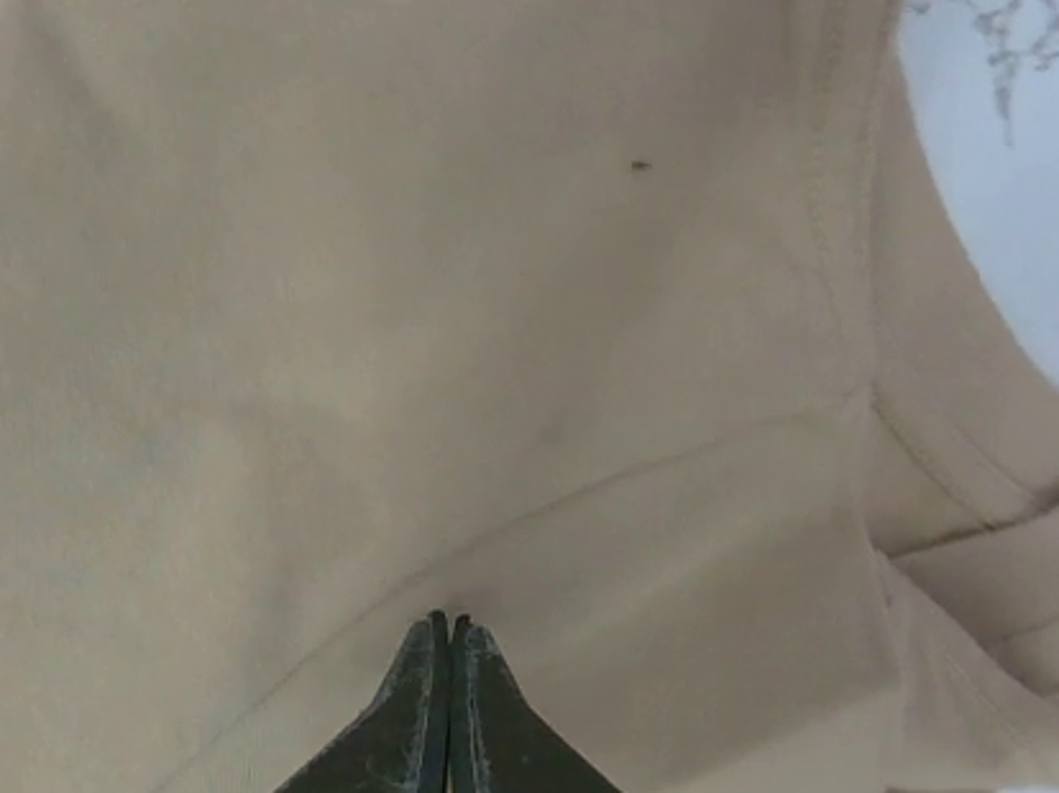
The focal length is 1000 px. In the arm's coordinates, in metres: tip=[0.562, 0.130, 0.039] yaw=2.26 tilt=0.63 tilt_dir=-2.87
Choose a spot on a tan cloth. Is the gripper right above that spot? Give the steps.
Tan cloth: at (323, 269)
Spot straight below the gripper: (424, 605)
Error right in the image ≈ -0.014 m
Error up in the image ≈ 0.053 m
Image right, in the arm's axes = (cos(yaw), sin(yaw)) = (cos(2.26), sin(2.26)) = (-0.636, 0.772)
Image up, in the arm's axes = (-sin(yaw), cos(yaw)) = (-0.772, -0.636)
Move = error right · image right + error up · image up = -0.014 · (-0.636, 0.772) + 0.053 · (-0.772, -0.636) = (-0.032, -0.045) m
New position = tip + move = (0.562, 0.130) + (-0.032, -0.045) = (0.530, 0.085) m
Length of the move = √((-0.032)² + (-0.045)²) = 0.055 m
Lined up (within 0.02 m)? 0.055 ≥ 0.02, so no
